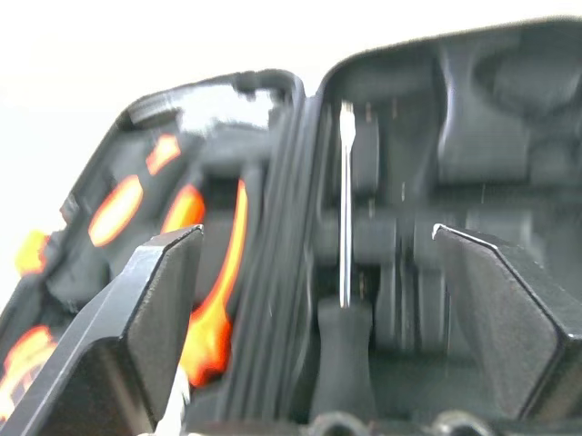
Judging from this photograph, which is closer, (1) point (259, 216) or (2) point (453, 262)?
(2) point (453, 262)

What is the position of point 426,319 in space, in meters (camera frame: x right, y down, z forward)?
(0.047, 0.035, 0.123)

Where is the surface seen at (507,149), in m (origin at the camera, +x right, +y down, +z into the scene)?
(0.089, -0.029, 0.146)

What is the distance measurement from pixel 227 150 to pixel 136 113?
0.085 metres

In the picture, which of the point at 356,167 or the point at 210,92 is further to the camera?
the point at 210,92

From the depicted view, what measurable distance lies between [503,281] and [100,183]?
20.7cm

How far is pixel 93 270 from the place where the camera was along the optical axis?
0.172 metres

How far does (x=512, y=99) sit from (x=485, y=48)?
0.033m

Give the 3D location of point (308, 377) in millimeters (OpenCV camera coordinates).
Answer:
(6, 54, 123)

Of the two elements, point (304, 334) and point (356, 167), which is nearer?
point (304, 334)

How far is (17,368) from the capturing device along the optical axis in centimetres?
15.3

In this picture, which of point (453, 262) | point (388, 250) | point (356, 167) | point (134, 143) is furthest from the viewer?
point (134, 143)

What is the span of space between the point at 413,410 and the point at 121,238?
0.146 metres

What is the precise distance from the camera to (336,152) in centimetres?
17.6

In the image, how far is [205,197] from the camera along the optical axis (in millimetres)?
181

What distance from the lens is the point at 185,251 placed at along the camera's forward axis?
99 millimetres

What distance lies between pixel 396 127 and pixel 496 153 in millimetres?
47

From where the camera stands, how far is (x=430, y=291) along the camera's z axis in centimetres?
12.7

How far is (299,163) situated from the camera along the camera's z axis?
16.9cm

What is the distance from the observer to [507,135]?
0.149 meters

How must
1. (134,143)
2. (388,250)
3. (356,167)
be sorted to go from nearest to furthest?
(388,250) < (356,167) < (134,143)

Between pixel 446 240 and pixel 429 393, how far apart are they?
0.050 meters

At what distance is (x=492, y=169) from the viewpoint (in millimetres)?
147
